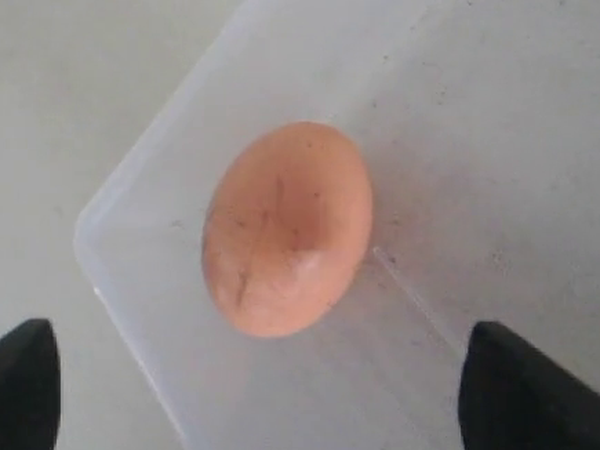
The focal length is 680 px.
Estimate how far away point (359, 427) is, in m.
0.20
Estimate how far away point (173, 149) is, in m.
0.24
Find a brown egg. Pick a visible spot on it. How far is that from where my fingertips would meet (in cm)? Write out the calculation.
Where the fingertips would meet: at (264, 367), depth ≈ 12.0 cm
Brown egg: at (287, 228), depth ≈ 15.7 cm
Forward = object depth - fingertip depth = 15.7 - 12.0 = 3.7 cm
Right of the fingertips ≈ 0.5 cm
Down from the fingertips ≈ -2.2 cm
Straight-line distance = √(forward² + right² + down²) = √(3.7² + 0.5² + (-2.2)²) = 4.3 cm
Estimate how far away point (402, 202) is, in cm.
19.1
